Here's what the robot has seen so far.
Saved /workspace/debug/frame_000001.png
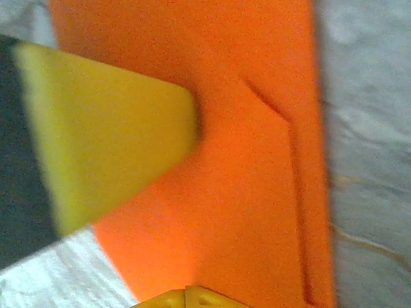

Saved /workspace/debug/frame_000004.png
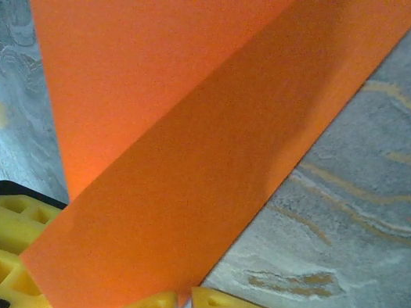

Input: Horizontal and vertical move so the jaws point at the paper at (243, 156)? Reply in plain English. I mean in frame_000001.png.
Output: Move 1.3 centimeters right and 4.8 centimeters up.
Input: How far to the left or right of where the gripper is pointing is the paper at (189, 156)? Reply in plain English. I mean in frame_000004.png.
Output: Should be 0.1 centimeters right.
